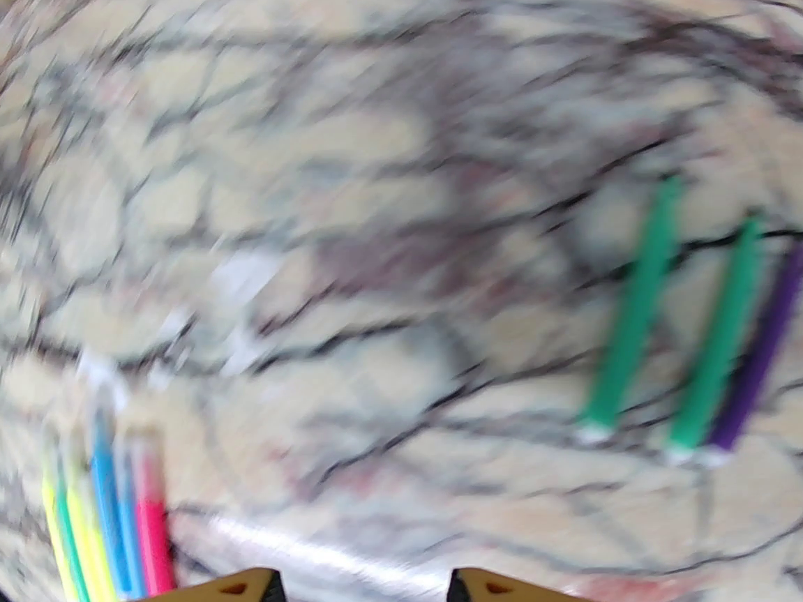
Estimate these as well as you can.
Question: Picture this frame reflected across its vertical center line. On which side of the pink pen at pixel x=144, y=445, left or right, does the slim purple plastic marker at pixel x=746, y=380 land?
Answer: Left.

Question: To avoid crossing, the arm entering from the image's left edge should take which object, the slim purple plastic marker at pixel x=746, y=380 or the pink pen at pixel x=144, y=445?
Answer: The pink pen.

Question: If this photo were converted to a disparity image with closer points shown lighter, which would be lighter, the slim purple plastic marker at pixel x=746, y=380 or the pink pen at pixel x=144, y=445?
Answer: The slim purple plastic marker.

